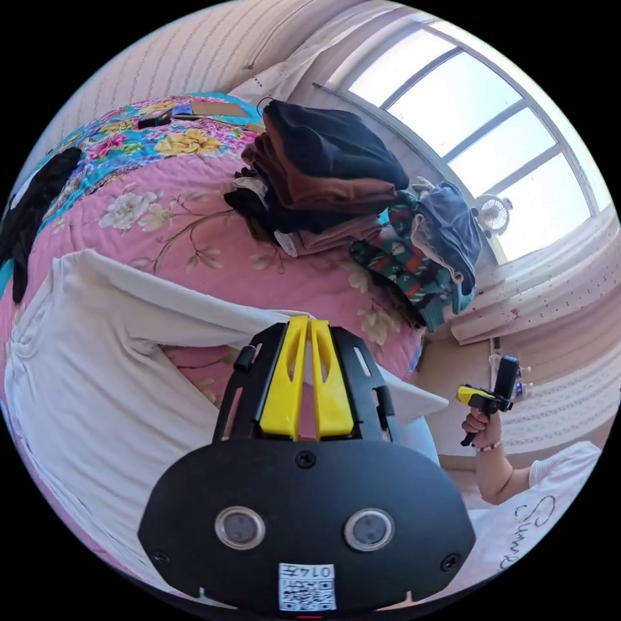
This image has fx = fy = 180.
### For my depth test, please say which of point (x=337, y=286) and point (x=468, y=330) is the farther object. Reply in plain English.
Depth comparison of point (x=337, y=286) and point (x=468, y=330): the farther is point (x=468, y=330).

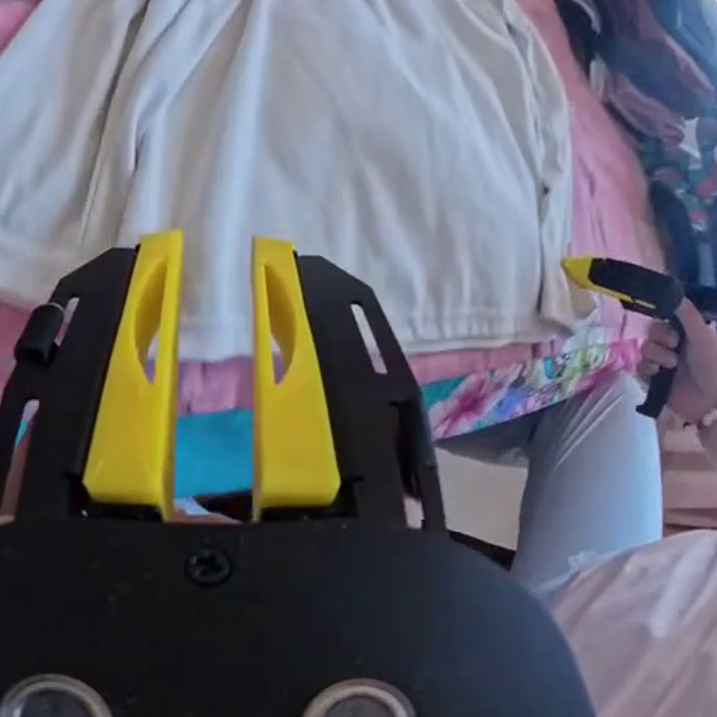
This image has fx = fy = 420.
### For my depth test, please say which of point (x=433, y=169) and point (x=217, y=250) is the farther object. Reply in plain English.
Depth comparison of point (x=433, y=169) and point (x=217, y=250): the farther is point (x=433, y=169).

